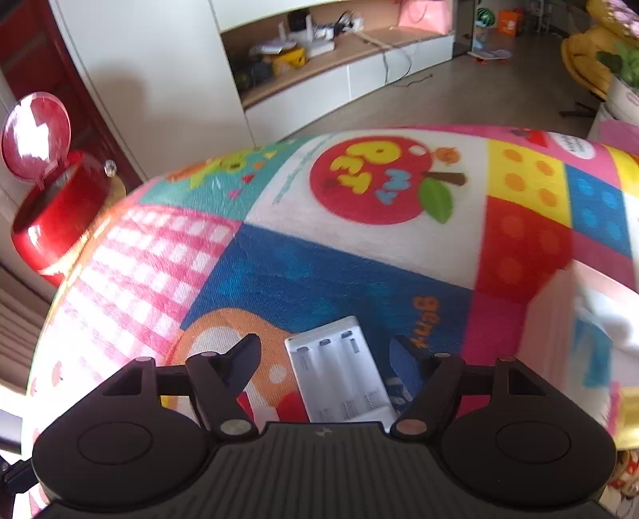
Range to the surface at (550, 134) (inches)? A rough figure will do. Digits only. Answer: 11
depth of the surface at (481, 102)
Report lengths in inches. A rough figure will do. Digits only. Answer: 50
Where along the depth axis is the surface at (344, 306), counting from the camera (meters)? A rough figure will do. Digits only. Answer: 0.21
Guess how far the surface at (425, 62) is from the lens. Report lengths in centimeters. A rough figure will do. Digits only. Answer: 144
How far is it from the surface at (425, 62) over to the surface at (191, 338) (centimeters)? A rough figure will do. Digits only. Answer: 197
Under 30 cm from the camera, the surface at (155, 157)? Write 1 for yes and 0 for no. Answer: 0
